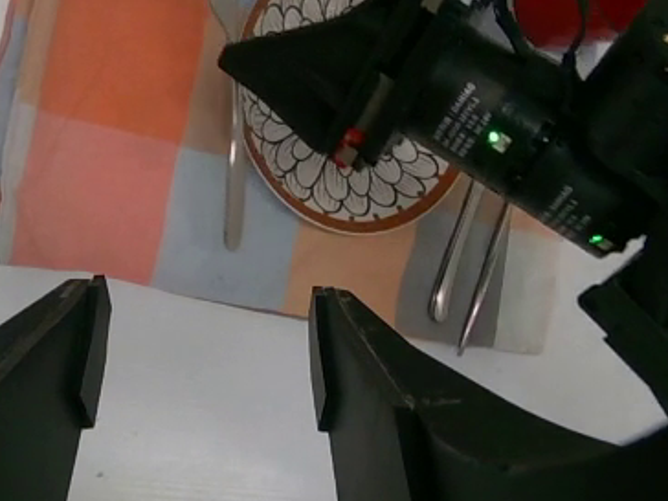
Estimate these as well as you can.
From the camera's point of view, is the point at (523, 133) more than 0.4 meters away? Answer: No
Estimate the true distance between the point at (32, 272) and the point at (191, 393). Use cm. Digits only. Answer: 14.3
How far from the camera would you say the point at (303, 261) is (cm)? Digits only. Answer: 53.5
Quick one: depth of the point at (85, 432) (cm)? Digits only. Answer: 47.3
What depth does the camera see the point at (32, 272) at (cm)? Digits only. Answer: 44.3
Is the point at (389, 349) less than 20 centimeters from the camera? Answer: Yes
